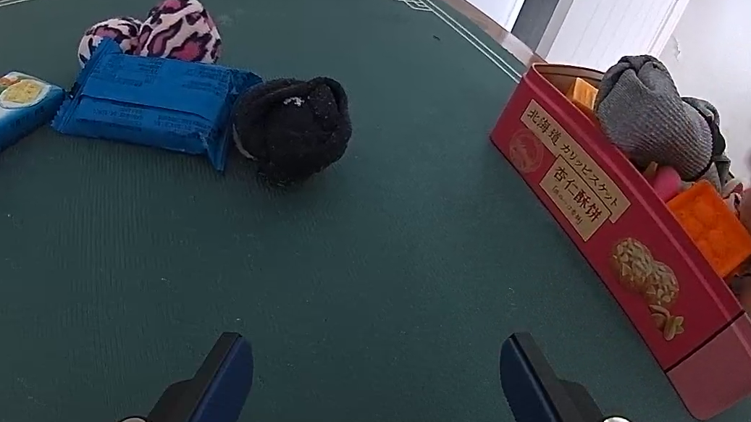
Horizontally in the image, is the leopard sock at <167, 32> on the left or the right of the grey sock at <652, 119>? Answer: Left
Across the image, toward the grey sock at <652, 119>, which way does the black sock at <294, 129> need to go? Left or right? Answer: Right
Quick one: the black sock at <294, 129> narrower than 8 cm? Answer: Yes
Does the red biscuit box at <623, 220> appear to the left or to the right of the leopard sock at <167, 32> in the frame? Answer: Right
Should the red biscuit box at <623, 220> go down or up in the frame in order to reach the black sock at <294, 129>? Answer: Up
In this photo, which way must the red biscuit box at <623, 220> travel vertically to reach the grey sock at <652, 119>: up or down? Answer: Up
